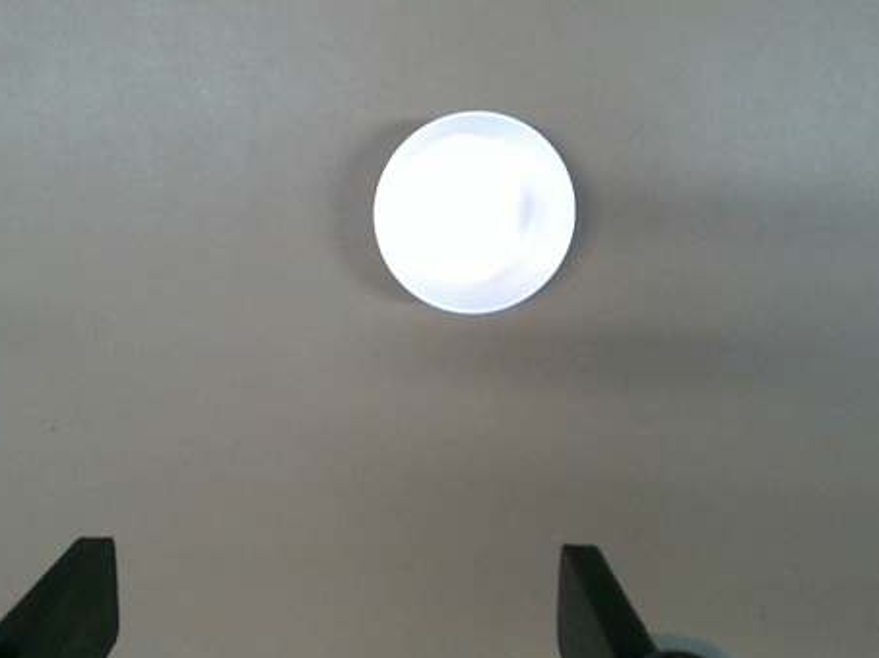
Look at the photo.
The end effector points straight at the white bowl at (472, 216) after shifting 6.4 cm to the right and 8.9 cm up.
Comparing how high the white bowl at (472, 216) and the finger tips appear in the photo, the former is higher.
